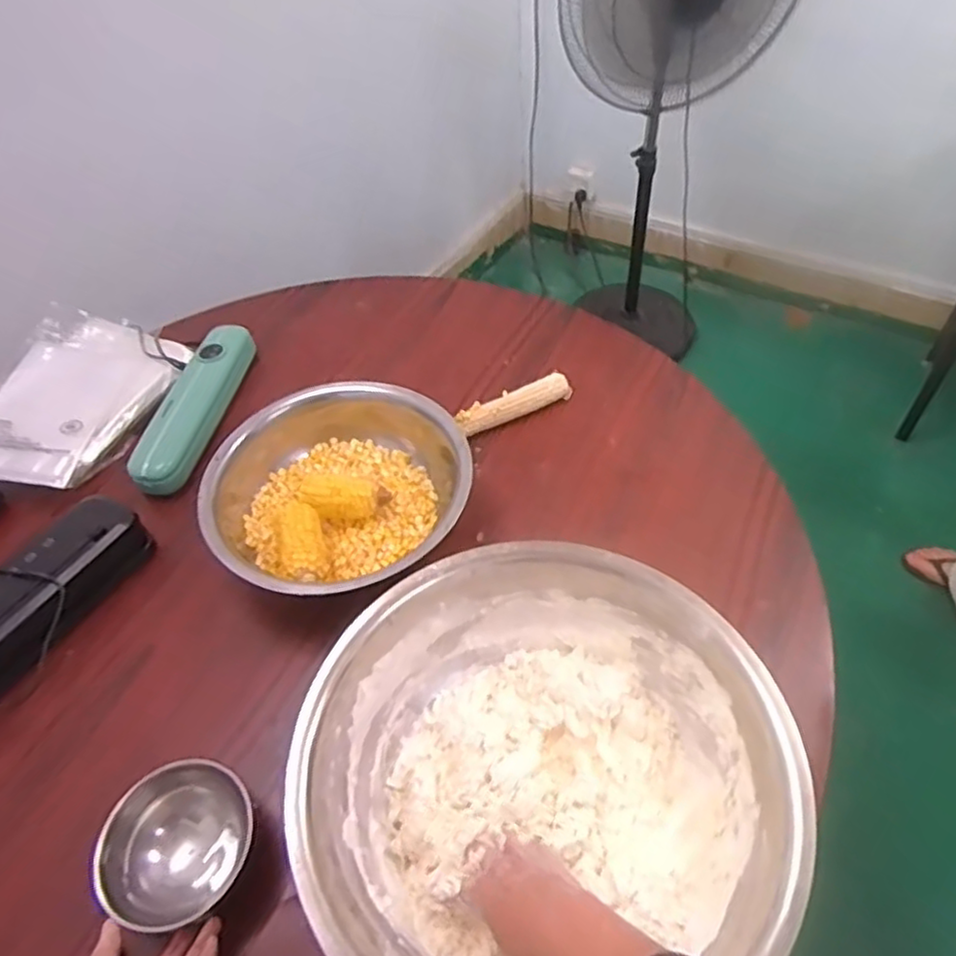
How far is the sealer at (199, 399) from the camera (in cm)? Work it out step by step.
Endpoints: (240, 325), (144, 493)
Real size ≈ 29.1 cm
Size in pixels = sqrt((240 - 144)^2 + (493 - 325)^2) = 193 px
Focal length ≈ 700 px
Depth = focal length * real size / size in pixels = 700 * 29.1 / 193 = 105.5 cm
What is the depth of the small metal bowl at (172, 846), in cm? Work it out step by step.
Endpoints: (172, 761), (172, 932)
Real size ≈ 15.6 cm
Size in pixels = 932 - 761 = 171 px
Depth = focal length * real size / size in pixels = 700 * 15.6 / 171 = 63.9 cm
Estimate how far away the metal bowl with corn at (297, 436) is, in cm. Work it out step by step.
Endpoints: (198, 485), (472, 485)
Real size ≈ 34.4 cm
Size in pixels = 472 - 198 = 274 px
Depth = focal length * real size / size in pixels = 700 * 34.4 / 274 = 87.9 cm
